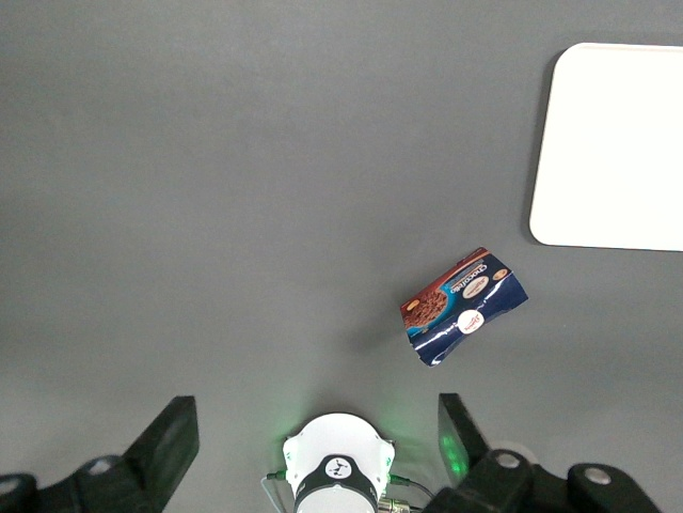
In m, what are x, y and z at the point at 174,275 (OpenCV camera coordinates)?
(-0.256, 0.020, 0.621)

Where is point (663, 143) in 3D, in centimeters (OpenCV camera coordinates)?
(41.8, -15.5, 54.0)

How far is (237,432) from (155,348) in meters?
0.20

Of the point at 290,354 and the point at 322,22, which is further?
the point at 290,354

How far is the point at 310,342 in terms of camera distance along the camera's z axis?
0.66 m

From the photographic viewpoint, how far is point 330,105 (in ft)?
1.75

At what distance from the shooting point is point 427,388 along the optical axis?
2.241ft

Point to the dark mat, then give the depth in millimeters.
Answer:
(215, 214), 588 millimeters

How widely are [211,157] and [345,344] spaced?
34.2 centimetres

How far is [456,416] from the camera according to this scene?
5.03 inches

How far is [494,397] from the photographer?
682mm

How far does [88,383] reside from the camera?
2.261 feet

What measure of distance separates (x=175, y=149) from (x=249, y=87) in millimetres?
131

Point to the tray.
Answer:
(619, 150)

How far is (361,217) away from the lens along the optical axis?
0.59 m

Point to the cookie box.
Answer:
(464, 306)

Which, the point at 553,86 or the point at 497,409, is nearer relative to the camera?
the point at 553,86

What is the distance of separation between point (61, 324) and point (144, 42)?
44.7cm

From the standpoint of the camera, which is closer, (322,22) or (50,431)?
(322,22)

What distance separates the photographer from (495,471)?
0.324 feet
